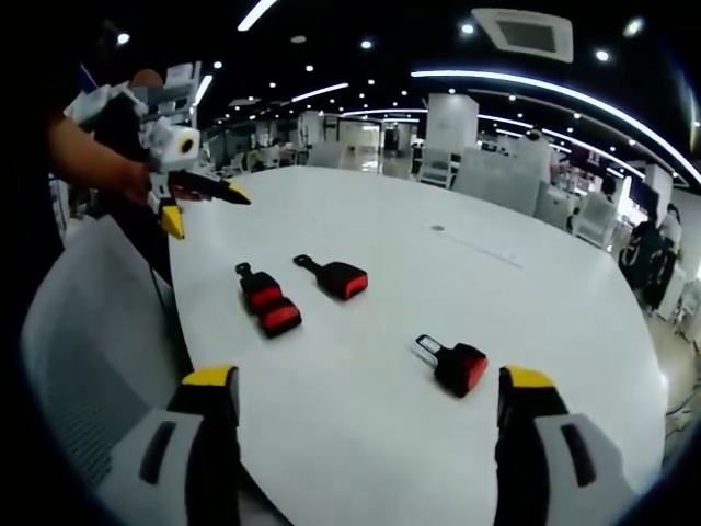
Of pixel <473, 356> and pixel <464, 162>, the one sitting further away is pixel <464, 162>.
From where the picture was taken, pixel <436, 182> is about 273.1cm away.
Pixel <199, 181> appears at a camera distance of 26.9cm.
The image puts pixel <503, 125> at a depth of 433.7cm.
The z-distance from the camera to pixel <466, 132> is 384.8cm.
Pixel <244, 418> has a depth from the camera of 17.1cm.
